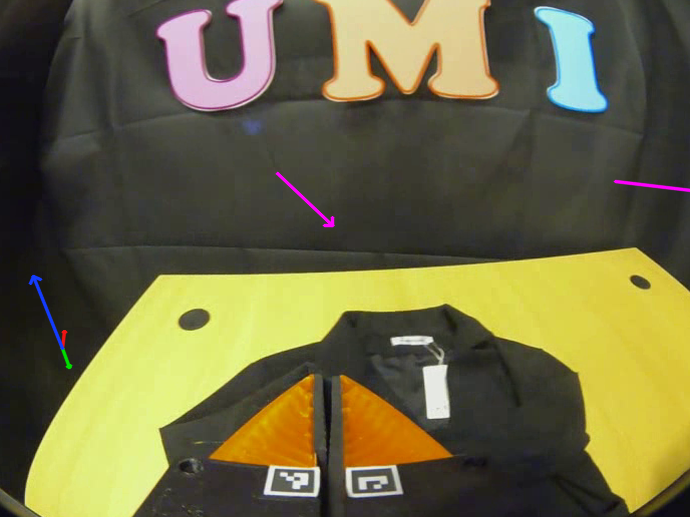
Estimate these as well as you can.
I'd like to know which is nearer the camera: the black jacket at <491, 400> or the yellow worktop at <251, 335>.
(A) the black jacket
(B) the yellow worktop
(A) the black jacket

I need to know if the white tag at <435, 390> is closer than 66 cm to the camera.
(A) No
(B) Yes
(B) Yes

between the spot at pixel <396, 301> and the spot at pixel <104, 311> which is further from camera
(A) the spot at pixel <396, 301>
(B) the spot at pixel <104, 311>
(B) the spot at pixel <104, 311>

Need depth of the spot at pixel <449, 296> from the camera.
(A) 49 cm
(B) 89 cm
(A) 49 cm

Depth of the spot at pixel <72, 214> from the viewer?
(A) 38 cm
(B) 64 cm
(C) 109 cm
(B) 64 cm

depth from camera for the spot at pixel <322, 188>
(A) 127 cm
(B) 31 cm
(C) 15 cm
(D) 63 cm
(D) 63 cm

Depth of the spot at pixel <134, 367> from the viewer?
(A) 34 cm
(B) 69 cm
(A) 34 cm

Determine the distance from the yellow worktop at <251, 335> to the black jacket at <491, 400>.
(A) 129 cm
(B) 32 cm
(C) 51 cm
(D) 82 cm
(B) 32 cm

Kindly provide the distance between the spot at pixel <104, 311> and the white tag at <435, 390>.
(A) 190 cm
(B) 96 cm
(B) 96 cm

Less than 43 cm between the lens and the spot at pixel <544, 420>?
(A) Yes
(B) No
(A) Yes

